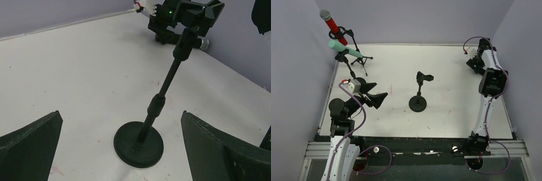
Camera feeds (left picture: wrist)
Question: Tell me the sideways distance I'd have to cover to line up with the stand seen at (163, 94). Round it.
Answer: Right 6 centimetres.

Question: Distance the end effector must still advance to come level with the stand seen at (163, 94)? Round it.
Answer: 14 centimetres.

